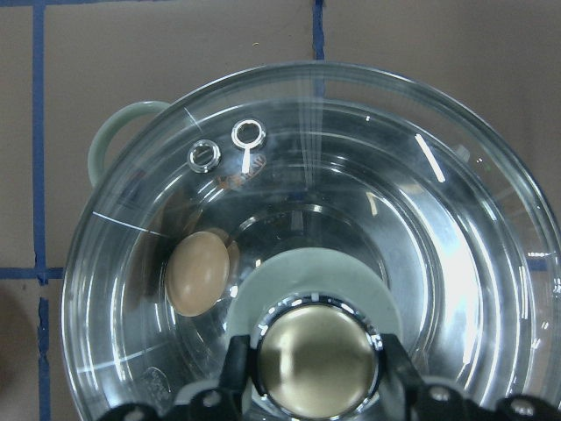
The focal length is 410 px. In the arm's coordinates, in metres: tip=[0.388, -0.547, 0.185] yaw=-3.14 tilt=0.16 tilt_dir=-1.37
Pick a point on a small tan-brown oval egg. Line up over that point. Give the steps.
Small tan-brown oval egg: at (197, 267)
Spot straight below the gripper: (313, 360)
Error right in the picture ≈ -0.072 m
Error up in the picture ≈ 0.029 m
Picture right, in the arm's axes = (cos(yaw), sin(yaw)) = (cos(-3.14), sin(-3.14)) = (-1.000, -0.002)
Picture up, in the arm's axes = (-sin(yaw), cos(yaw)) = (0.002, -1.000)
Move = error right × picture right + error up × picture up = -0.072 × (-1.000, -0.002) + 0.029 × (0.002, -1.000) = (0.072, -0.029) m
Goal = tip + move = (0.388, -0.547) + (0.072, -0.029) = (0.460, -0.576) m
Distance to move = √(0.072² + (-0.029)²) = 0.078 m
Already lined up (within 0.02 m)? 0.078 ≥ 0.02, so no
